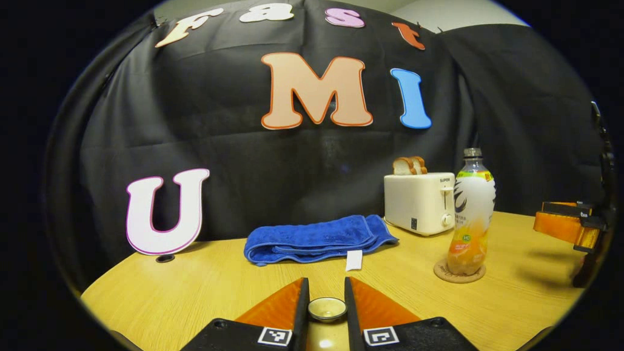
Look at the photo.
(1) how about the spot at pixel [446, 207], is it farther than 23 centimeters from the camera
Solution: yes
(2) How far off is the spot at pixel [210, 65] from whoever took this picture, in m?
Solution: 0.540 meters
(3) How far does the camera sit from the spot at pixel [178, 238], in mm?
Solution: 435 millimeters
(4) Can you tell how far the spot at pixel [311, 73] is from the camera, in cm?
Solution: 59.0 centimeters
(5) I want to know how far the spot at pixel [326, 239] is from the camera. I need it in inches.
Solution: 17.3 inches
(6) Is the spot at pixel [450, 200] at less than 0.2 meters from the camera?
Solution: no
